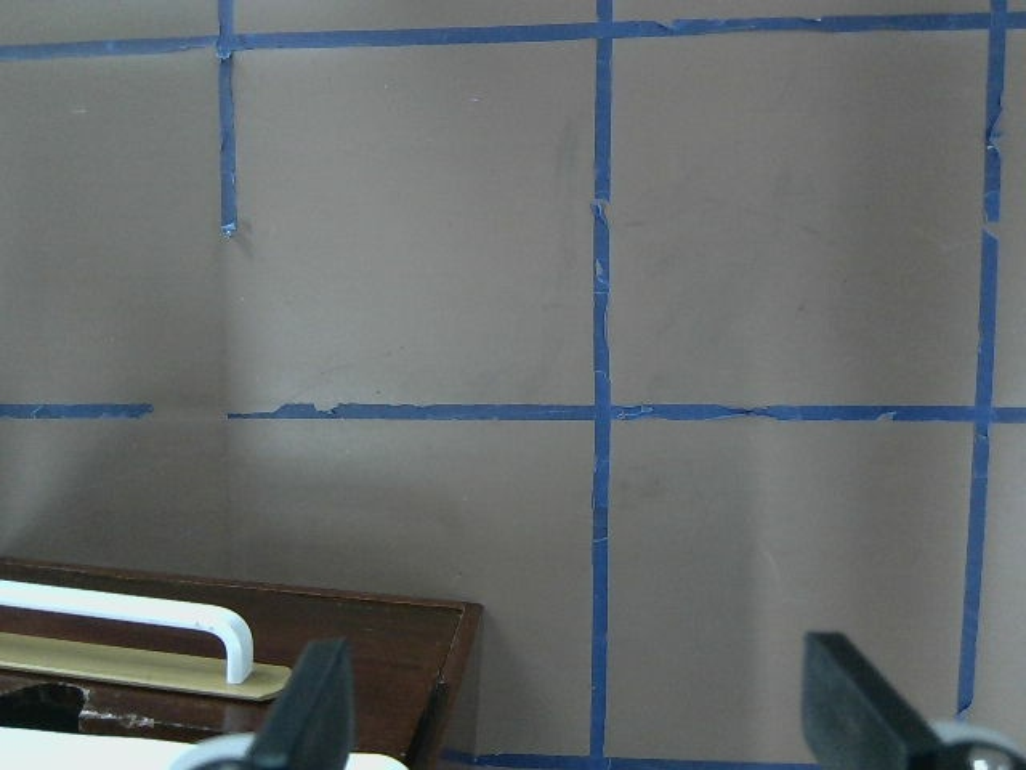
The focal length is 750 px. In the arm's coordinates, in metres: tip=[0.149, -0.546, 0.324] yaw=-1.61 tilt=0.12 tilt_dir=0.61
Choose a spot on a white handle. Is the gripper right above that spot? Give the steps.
White handle: pixel (212, 618)
Where the gripper would land: (572, 463)
Offset right in the image ≈ -0.164 m
Offset up in the image ≈ -0.049 m
Image right, in the arm's axes = (cos(yaw), sin(yaw)) = (cos(-1.61), sin(-1.61)) = (-0.039, -0.999)
Image up, in the arm's axes = (-sin(yaw), cos(yaw)) = (0.999, -0.039)
Move = offset right × image right + offset up × image up = -0.164 × (-0.039, -0.999) + (-0.049) × (0.999, -0.039) = (-0.043, 0.166) m
New position = tip + move = (0.149, -0.546) + (-0.043, 0.166) = (0.106, -0.380) m
Length of the move = √((-0.043)² + 0.166²) = 0.171 m
Lined up (within 0.02 m)? 0.171 ≥ 0.02, so no
